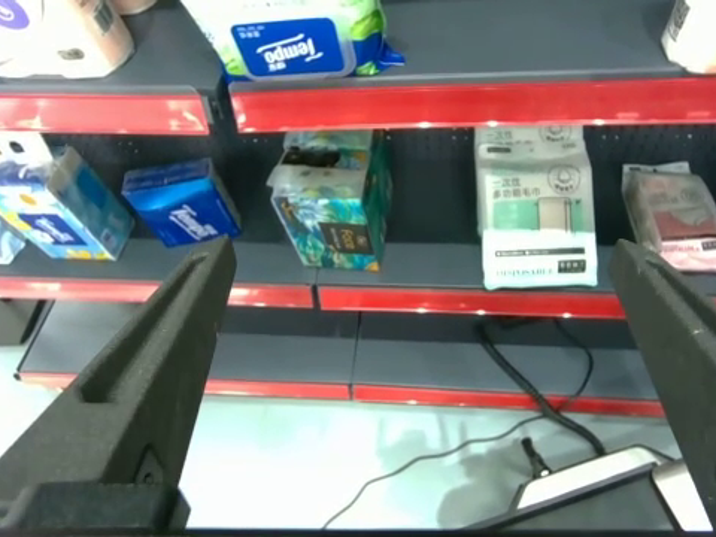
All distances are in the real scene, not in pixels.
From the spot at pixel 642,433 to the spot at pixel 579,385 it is 8 inches.
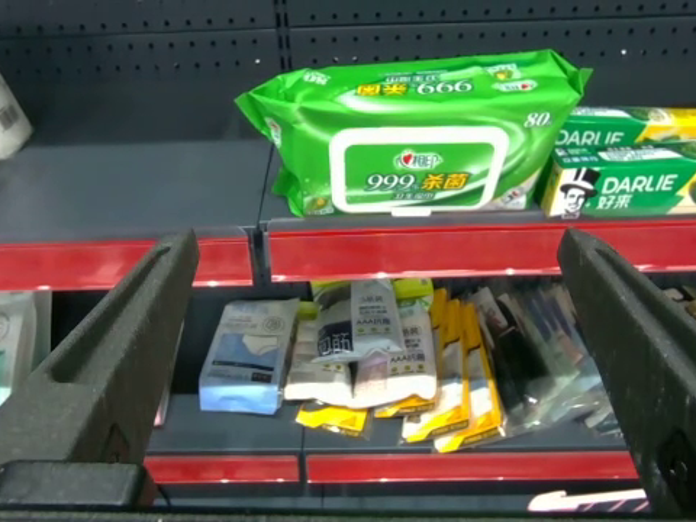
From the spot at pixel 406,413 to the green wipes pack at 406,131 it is 21 inches.
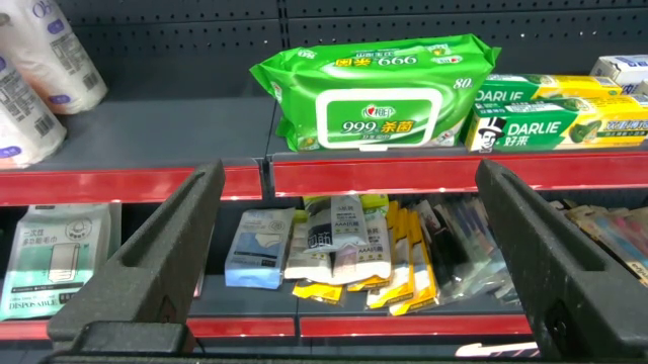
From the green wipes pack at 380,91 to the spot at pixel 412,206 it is 23 inches.
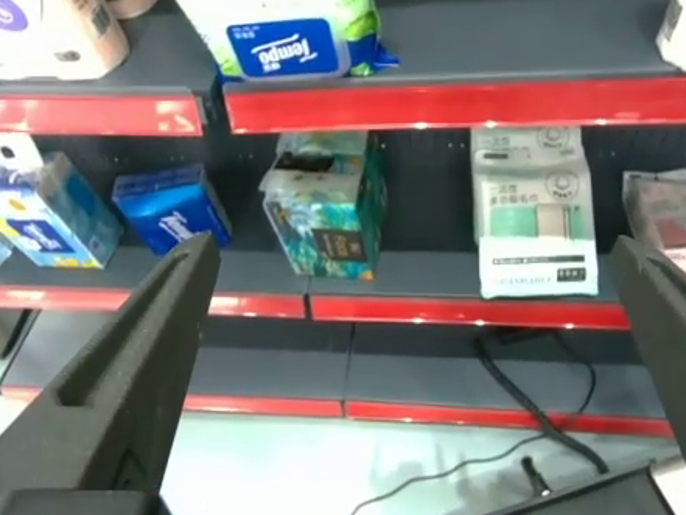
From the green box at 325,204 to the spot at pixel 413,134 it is 13 inches.
